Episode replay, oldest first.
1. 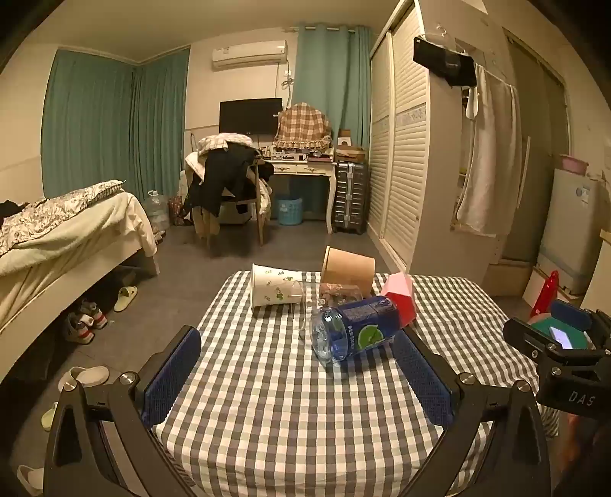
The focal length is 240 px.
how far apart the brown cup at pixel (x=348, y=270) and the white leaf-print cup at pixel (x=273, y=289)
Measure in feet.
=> 0.4 feet
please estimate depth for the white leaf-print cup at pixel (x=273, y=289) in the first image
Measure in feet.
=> 1.2 feet
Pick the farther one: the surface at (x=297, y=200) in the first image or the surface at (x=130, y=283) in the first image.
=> The surface at (x=297, y=200) in the first image
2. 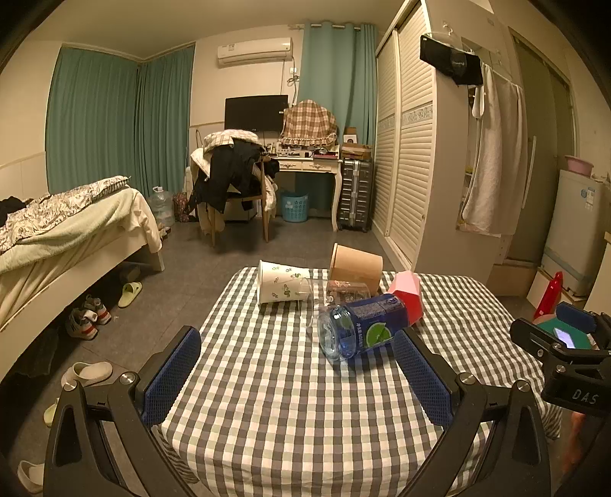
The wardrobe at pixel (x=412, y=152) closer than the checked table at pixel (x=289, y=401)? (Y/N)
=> N
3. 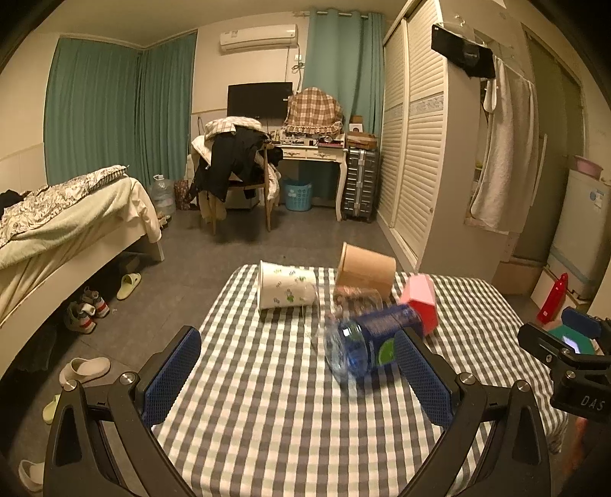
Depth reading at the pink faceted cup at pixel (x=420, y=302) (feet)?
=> 0.9 feet
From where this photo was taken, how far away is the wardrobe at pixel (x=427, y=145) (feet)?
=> 3.8 feet
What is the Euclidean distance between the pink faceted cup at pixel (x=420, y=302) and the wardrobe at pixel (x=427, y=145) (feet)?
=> 4.4 feet
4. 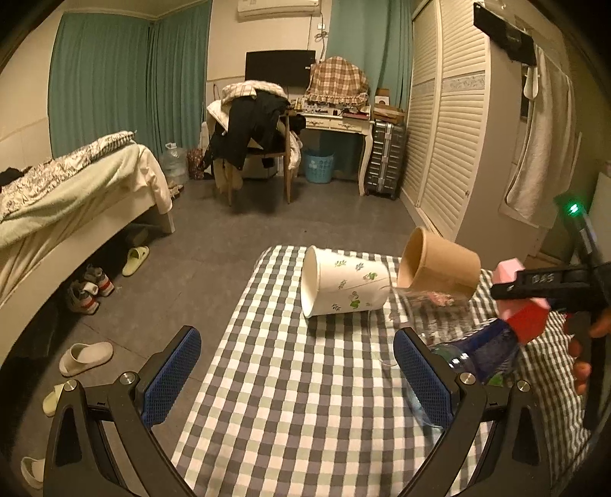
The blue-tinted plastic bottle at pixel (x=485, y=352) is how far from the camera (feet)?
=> 0.4 feet
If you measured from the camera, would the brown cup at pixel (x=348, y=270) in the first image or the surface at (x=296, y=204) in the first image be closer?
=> The brown cup at pixel (x=348, y=270) in the first image
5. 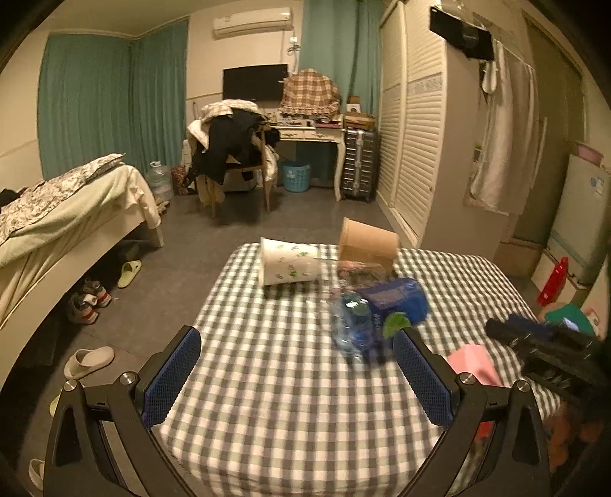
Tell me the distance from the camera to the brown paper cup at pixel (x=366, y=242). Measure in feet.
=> 1.1 feet
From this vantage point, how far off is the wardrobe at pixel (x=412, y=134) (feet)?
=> 4.4 feet
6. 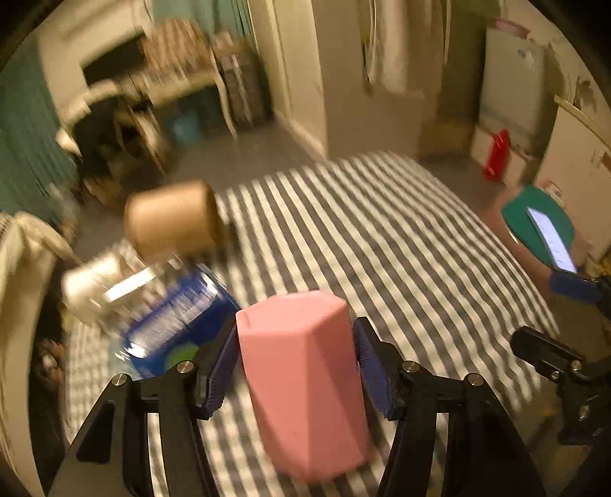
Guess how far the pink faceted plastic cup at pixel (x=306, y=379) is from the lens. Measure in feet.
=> 0.3 feet
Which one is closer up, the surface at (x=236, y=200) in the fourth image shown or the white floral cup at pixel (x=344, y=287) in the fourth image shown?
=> The white floral cup at pixel (x=344, y=287) in the fourth image shown
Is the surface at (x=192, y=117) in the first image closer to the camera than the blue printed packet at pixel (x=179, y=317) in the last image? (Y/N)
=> N
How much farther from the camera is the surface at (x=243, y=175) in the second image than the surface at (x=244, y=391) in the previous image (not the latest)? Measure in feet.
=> 4.0 feet
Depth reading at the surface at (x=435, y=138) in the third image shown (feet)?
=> 3.4 feet
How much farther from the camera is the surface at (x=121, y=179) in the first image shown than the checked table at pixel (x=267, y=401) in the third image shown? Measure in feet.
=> 7.4 feet
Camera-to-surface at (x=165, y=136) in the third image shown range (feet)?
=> 8.2 feet
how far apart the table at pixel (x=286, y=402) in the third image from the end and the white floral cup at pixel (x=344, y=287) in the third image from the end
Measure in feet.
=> 0.4 feet
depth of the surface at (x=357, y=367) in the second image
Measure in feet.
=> 0.9 feet
